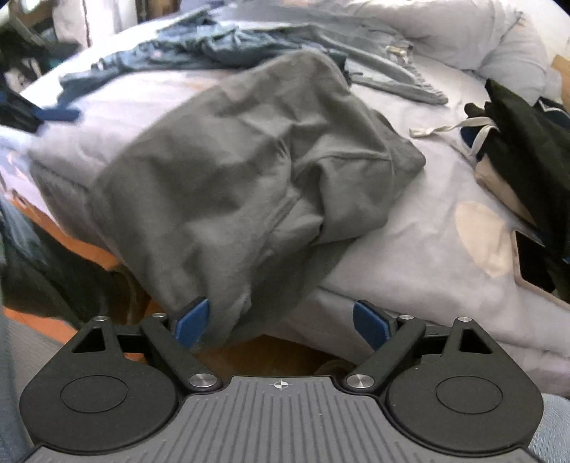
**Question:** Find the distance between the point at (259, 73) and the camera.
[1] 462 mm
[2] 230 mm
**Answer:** 2

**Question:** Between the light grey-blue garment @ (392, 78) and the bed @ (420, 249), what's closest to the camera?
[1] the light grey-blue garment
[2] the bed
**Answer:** 2

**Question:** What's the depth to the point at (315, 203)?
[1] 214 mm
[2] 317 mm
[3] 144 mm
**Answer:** 1

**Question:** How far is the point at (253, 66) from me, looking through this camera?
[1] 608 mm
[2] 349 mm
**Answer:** 2

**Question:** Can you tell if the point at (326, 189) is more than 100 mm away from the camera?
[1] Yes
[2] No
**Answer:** 1

